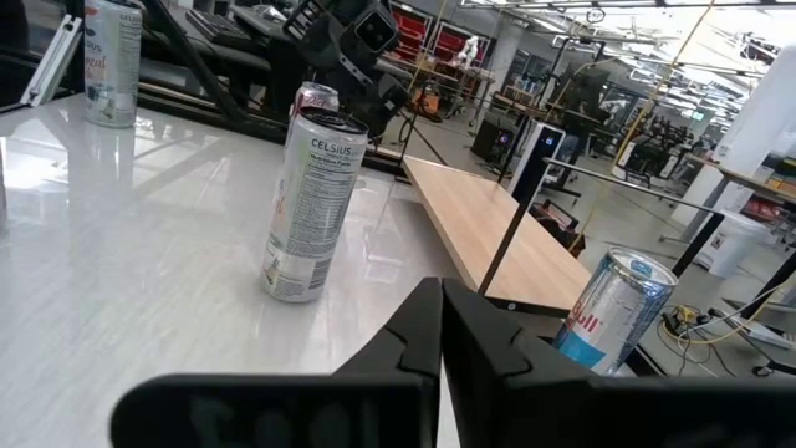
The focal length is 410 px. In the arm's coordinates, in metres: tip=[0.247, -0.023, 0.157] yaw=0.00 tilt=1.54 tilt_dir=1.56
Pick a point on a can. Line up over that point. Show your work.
Can: pixel (312, 205)
Spot straight below the gripper: below the picture
Offset right in the picture ≈ -0.061 m
Offset up in the picture ≈ 0.192 m
Picture right, in the arm's axes = (cos(yaw), sin(yaw)) = (cos(0.00), sin(0.00)) = (1.000, 0.000)
Picture up, in the arm's axes = (-sin(yaw), cos(yaw)) = (0.000, 1.000)
Move = offset right × picture right + offset up × picture up = -0.061 × (1.000, 0.000) + 0.192 × (0.000, 1.000) = (-0.061, 0.192) m
Goal = tip + move = (0.247, -0.023) + (-0.061, 0.192) = (0.186, 0.169) m
Distance to move = √((-0.061)² + 0.192²) = 0.201 m
Lined up already (within 0.02 m)? 0.201 ≥ 0.02, so no
